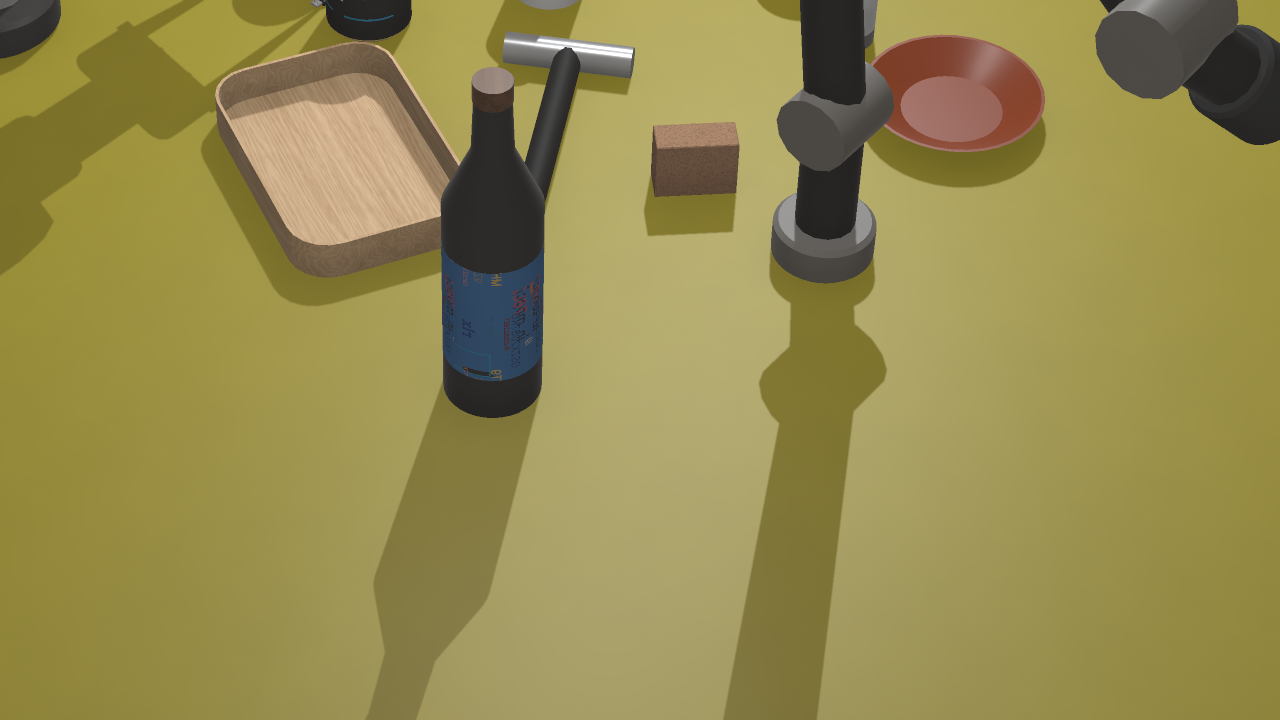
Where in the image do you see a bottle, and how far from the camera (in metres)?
(492, 264), 2.314 metres

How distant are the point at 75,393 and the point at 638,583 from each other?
466 mm

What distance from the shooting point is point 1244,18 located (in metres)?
2.81

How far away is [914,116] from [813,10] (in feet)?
1.07

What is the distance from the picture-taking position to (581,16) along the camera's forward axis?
9.115 ft

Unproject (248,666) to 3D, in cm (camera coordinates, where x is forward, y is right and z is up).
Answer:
(224.4, -27.6, -21.6)

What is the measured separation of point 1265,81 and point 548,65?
33.16 inches

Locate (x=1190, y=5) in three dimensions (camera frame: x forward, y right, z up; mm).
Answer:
(1970, 340, 219)

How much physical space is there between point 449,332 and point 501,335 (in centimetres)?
4.5

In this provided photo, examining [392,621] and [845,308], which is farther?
[845,308]

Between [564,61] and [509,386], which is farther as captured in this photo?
[564,61]

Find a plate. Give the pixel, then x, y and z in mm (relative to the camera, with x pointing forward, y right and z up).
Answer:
[959,93], at (2714, 272, 227)

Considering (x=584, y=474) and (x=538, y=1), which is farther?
(x=538, y=1)

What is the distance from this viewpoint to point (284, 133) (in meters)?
2.65

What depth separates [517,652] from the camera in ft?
7.42

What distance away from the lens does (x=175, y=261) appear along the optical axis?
2.54 metres

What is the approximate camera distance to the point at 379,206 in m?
2.59

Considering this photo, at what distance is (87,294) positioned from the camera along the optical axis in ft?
8.23

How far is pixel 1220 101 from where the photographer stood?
6.675 ft
